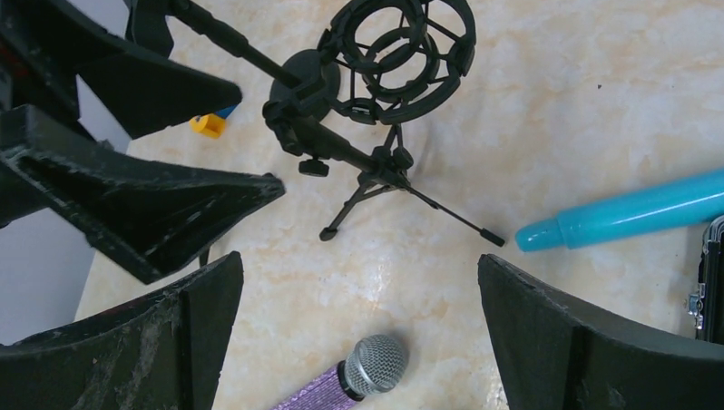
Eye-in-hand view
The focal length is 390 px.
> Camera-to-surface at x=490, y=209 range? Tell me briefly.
Somewhere near 35.6 cm.
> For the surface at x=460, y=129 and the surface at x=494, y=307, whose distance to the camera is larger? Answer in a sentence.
The surface at x=460, y=129 is further.
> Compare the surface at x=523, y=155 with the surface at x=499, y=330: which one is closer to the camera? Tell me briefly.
The surface at x=499, y=330, by the look of it.
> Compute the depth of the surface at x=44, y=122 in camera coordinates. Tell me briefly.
Depth: 13.6 cm.
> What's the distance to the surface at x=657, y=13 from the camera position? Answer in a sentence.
The camera is 31.6 cm from the surface at x=657, y=13.
